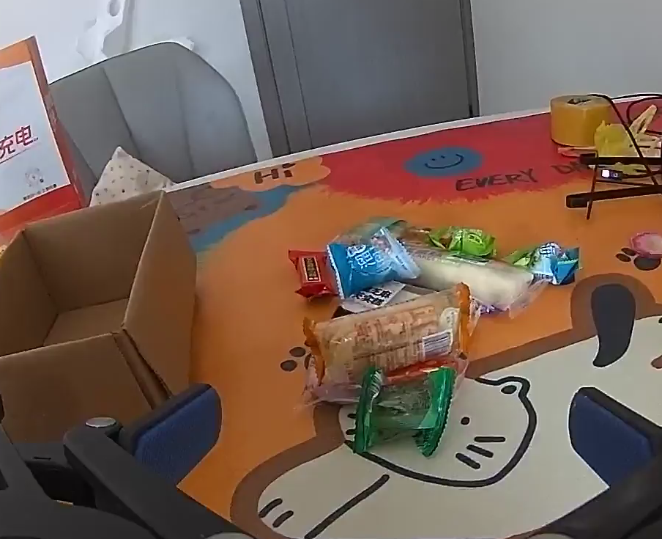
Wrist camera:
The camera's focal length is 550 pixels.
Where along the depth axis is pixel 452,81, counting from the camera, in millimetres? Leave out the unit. 2130
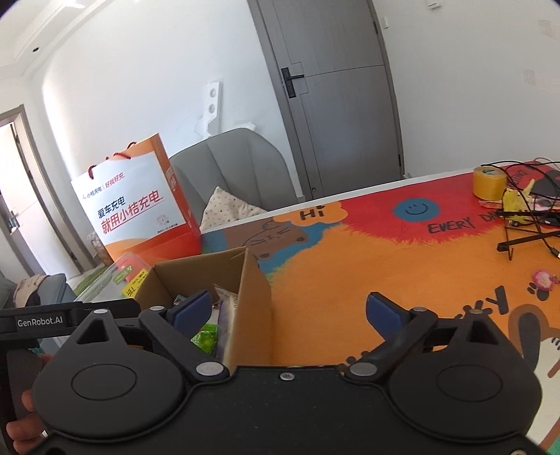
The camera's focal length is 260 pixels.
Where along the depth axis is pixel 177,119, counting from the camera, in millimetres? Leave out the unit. 1770
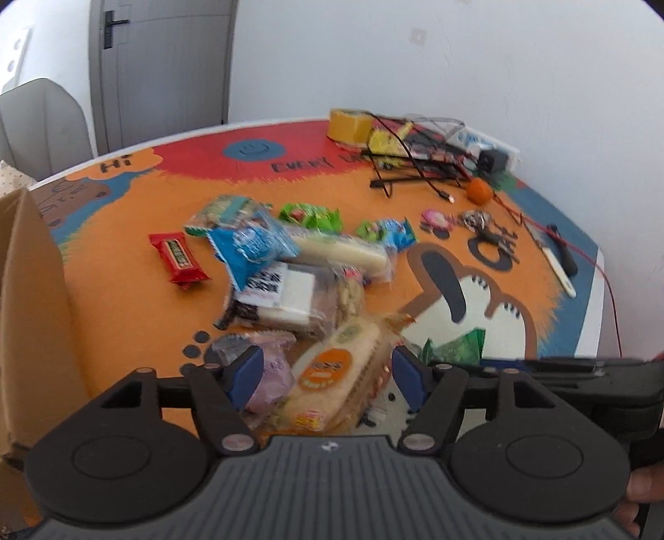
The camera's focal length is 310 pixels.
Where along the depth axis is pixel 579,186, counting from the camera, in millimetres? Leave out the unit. 511
